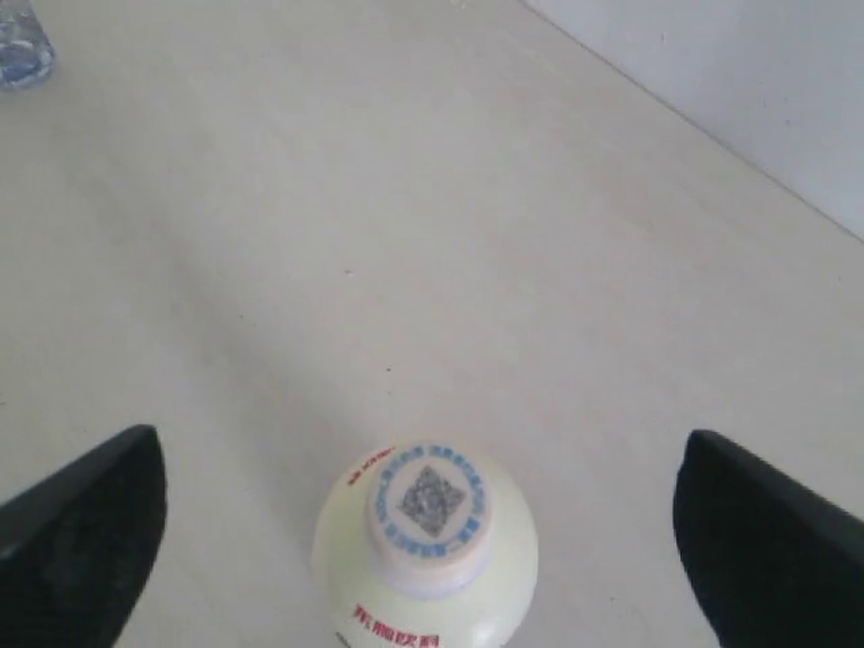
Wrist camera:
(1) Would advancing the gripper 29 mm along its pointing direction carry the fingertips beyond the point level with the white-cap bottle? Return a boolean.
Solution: True
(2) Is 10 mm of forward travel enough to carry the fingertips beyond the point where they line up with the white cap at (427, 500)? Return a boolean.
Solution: False
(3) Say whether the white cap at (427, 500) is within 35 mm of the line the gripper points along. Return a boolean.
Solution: True
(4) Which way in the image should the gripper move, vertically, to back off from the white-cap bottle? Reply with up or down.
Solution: Up.
